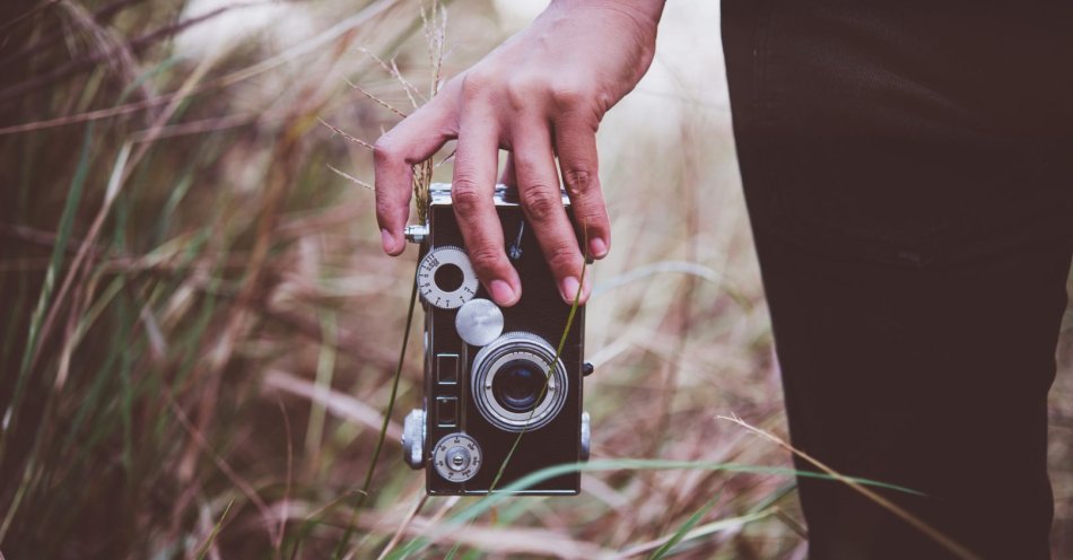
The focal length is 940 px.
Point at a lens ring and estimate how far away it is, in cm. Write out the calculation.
Pixel: (504, 366)
Edge pixels: (498, 338), (537, 428)
Size in the image = sqrt((537 - 498)^2 + (428 - 338)^2) = 98 px
True size: about 4.1 cm
Depth = focal length * true size / size in the image = 940 * 4.1 / 98 = 39.3 cm
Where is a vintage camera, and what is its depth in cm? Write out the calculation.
Pixel: (495, 365)
Edge pixels: (447, 186), (506, 484)
Size in the image = sqrt((506 - 447)^2 + (484 - 186)^2) = 304 px
True size: about 12.9 cm
Depth = focal length * true size / size in the image = 940 * 12.9 / 304 = 39.9 cm
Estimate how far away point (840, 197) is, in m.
0.37
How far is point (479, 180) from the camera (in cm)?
32.8
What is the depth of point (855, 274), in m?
0.38
